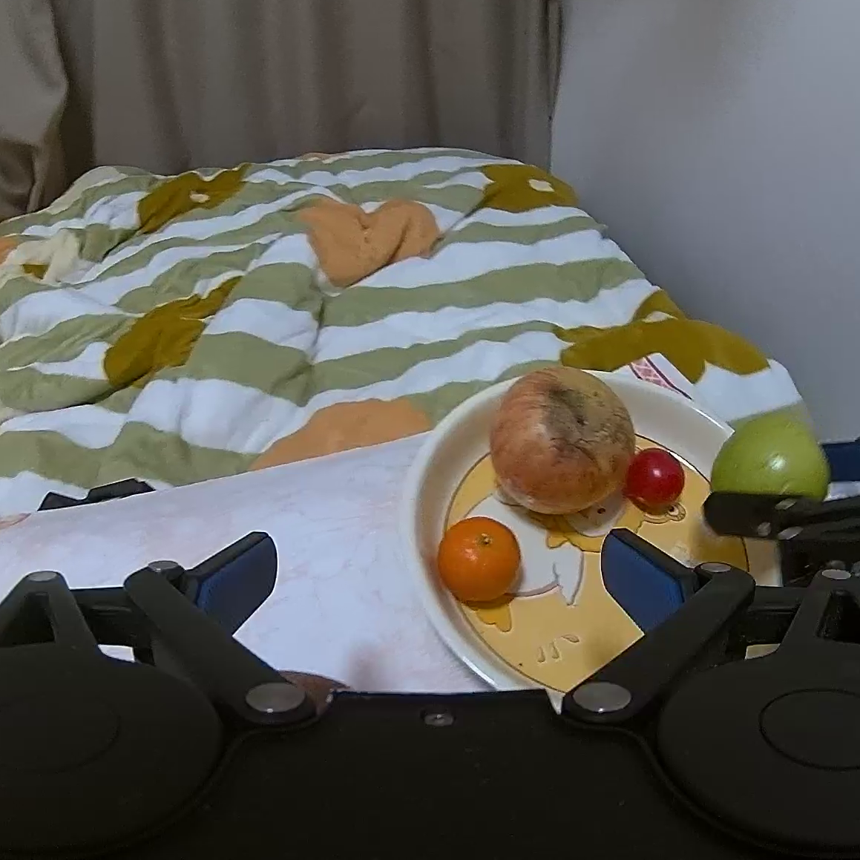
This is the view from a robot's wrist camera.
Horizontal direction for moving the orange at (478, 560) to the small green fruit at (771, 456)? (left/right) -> right
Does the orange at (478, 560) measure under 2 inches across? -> yes
